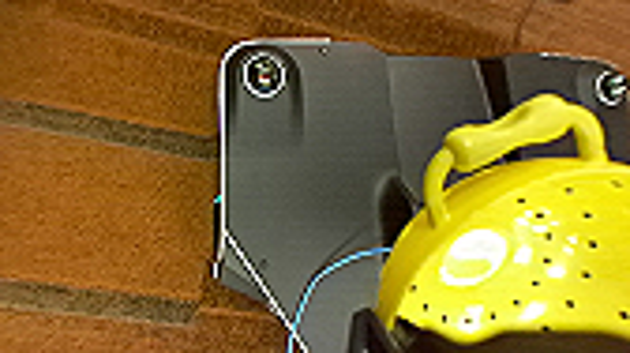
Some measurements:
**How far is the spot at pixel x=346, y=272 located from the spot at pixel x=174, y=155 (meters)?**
Roughly 0.44 m.

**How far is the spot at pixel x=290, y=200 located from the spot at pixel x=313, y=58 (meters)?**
Roughly 0.20 m.

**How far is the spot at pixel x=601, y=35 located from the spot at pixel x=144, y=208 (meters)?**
Roughly 1.21 m.

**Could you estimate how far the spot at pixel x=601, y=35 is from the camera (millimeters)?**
It's 911 mm away.

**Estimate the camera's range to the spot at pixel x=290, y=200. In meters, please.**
About 0.43 m from the camera.

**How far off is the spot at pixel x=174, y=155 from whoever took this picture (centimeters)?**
Depth: 69 cm.

